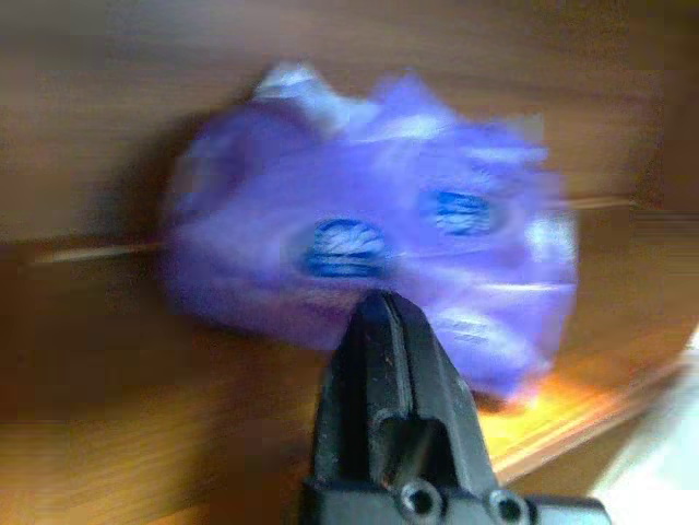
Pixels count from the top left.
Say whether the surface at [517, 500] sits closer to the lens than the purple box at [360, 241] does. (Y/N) Y
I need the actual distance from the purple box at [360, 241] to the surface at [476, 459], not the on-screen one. approximately 7.1 cm
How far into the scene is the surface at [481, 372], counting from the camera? approximately 12.6 cm
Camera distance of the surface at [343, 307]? approximately 12.1 cm
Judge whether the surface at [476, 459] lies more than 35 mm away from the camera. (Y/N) Y
